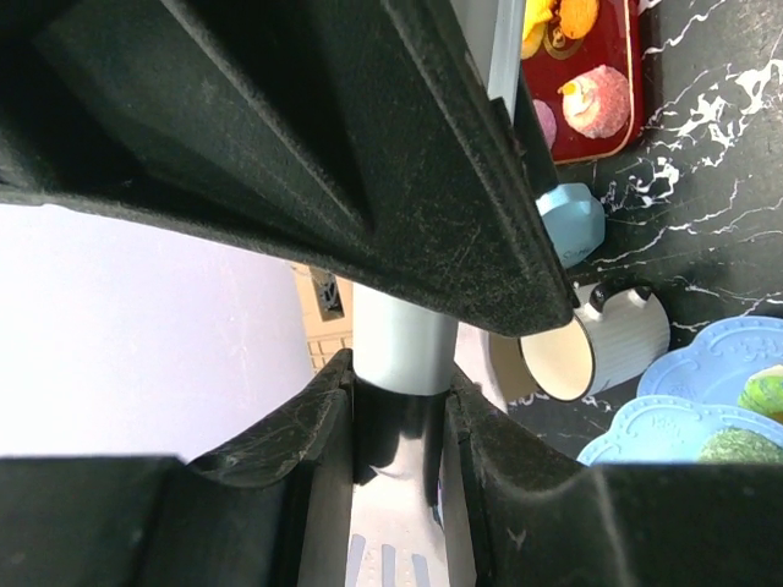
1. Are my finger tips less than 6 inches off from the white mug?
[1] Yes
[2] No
[2] No
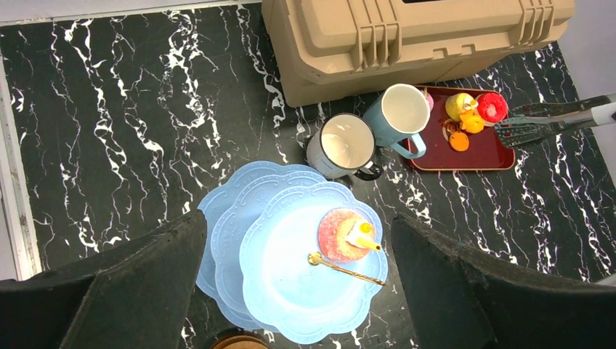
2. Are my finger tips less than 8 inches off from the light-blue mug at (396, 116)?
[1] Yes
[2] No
[2] No
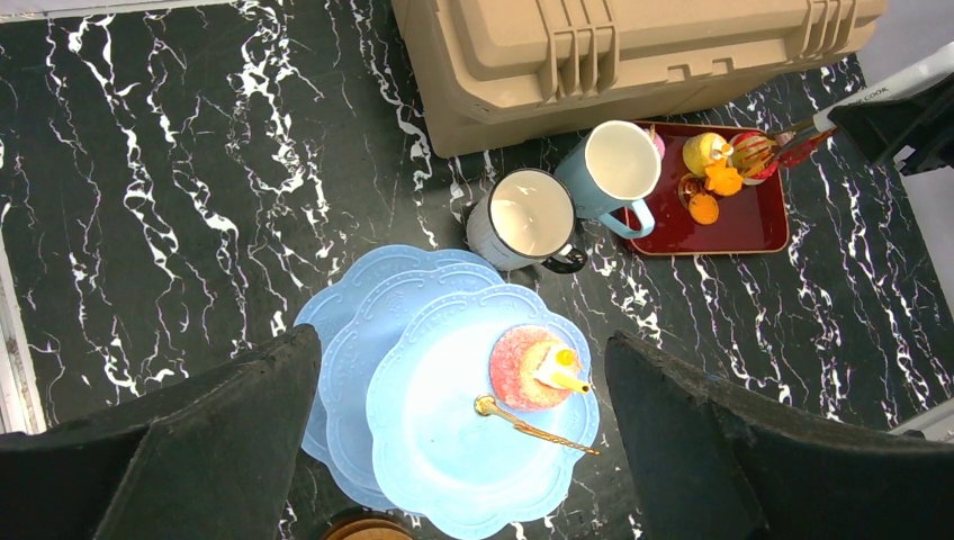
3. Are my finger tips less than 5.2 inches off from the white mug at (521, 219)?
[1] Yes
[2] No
[2] No
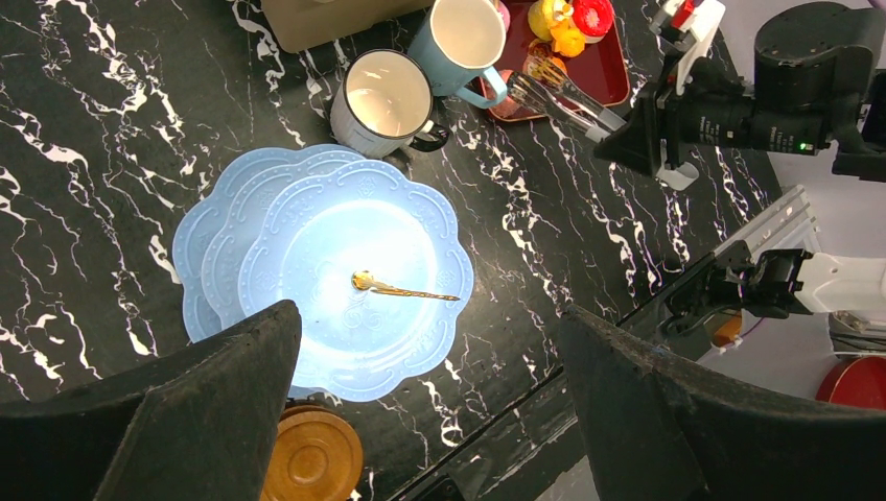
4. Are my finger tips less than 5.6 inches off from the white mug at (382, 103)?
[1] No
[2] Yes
[1] No
